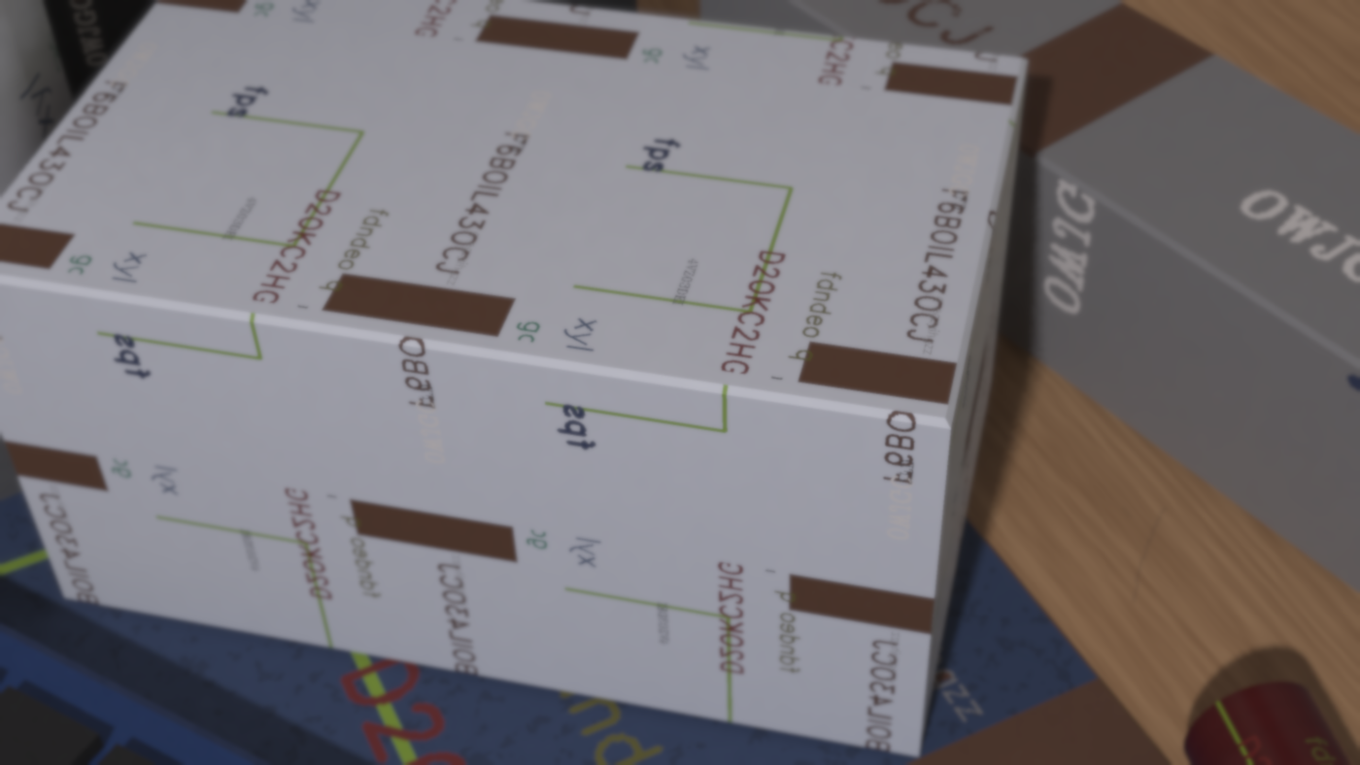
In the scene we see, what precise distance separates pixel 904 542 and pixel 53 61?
145mm

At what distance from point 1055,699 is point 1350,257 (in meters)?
0.076

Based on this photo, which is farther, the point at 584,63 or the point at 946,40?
the point at 946,40

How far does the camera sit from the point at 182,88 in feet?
0.883

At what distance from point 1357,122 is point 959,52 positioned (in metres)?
0.130

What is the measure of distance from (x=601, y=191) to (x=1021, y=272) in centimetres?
9.1

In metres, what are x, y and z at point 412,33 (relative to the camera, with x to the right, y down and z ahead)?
(-0.038, -0.050, 0.277)

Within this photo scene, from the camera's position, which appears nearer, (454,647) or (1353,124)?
(454,647)

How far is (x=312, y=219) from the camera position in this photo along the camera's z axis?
24.7cm

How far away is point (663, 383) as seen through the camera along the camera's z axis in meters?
0.225

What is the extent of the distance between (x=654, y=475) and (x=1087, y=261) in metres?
0.095

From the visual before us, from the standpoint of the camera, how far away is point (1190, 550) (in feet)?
0.951

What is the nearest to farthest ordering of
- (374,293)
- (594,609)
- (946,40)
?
(374,293), (594,609), (946,40)

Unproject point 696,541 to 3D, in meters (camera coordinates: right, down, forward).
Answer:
(0.002, 0.020, 0.242)

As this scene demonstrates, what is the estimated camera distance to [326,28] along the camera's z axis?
279mm

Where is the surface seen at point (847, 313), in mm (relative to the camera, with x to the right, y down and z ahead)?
(20, -8, 232)

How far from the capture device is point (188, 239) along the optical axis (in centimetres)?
24.5

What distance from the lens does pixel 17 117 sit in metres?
0.272

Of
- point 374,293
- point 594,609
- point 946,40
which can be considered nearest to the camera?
point 374,293

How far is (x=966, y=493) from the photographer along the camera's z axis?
0.932ft

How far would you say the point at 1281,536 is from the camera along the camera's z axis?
11.43 inches

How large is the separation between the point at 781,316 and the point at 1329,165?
109 mm

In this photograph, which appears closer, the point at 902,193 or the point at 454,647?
the point at 902,193
